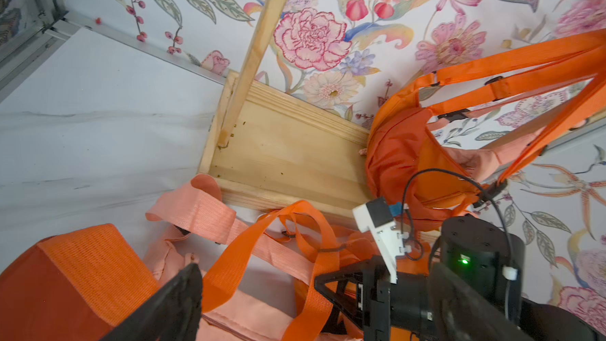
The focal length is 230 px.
Query: Sideways, where's the bright orange webbing strap seen at (222, 278) compared to the fingertips?
(A) left by 9.3 centimeters (B) right by 9.3 centimeters
Result: (A)
Query: Gripper-frame vertical error to the bright orange webbing strap seen at (222, 278)?
(A) up by 12.4 centimeters (B) down by 12.4 centimeters
Result: (B)
Query: How far ahead along the tool axis is the bright orange webbing strap seen at (222, 278) from the TCP?
(A) 37.2 centimeters (B) 4.1 centimeters (C) 17.8 centimeters (D) 8.5 centimeters
Result: (D)
